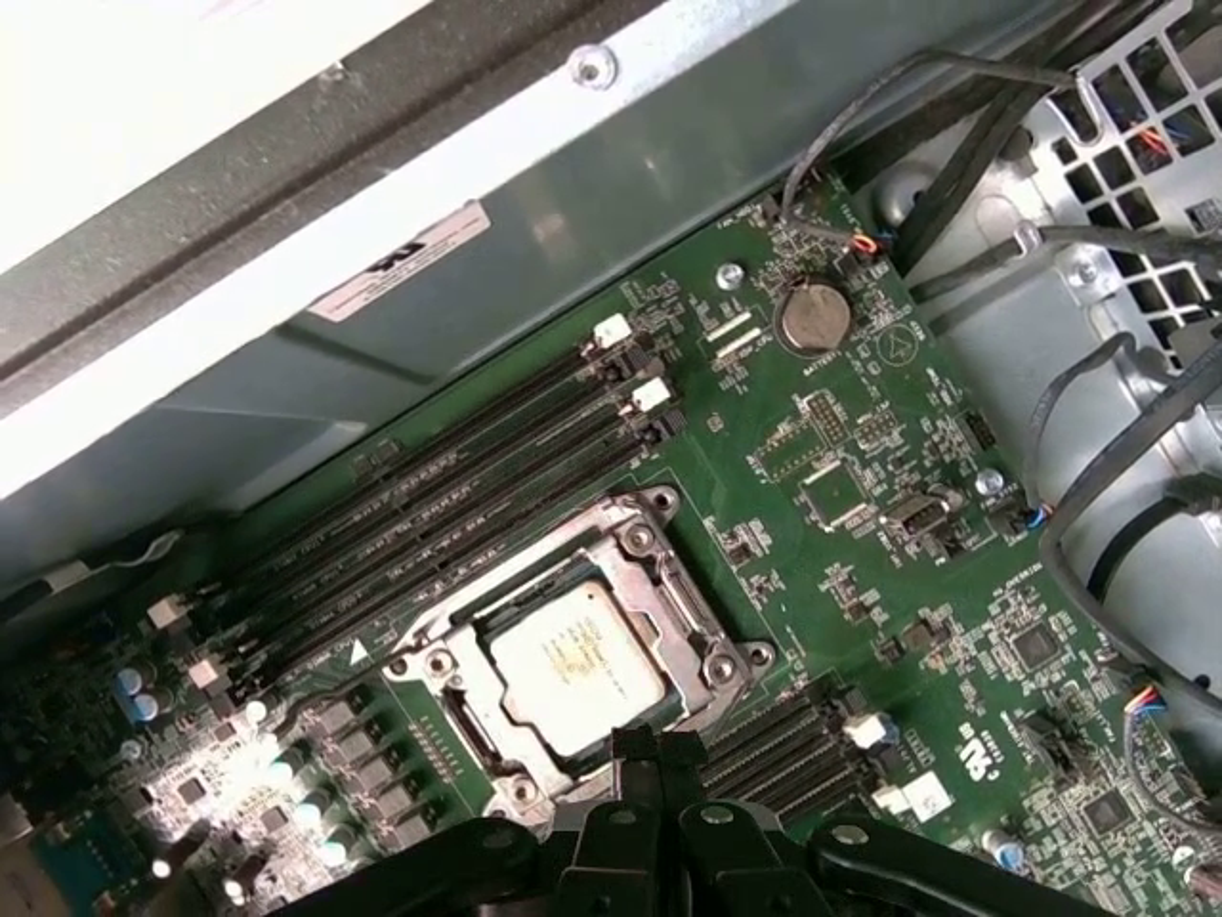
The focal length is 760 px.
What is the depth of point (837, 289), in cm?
22.1
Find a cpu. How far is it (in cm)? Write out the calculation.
Location: (573, 667)
Edges: (508, 713), (631, 633)
Span in pixels = sqrt((631 - 508)^2 + (713 - 633)^2) = 147 px
True span ≈ 4.4 cm
Depth = focal length * true span / span in pixels = 760 * 4.4 / 147 = 22.7 cm
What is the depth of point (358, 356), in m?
0.150
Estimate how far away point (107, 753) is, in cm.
22.7
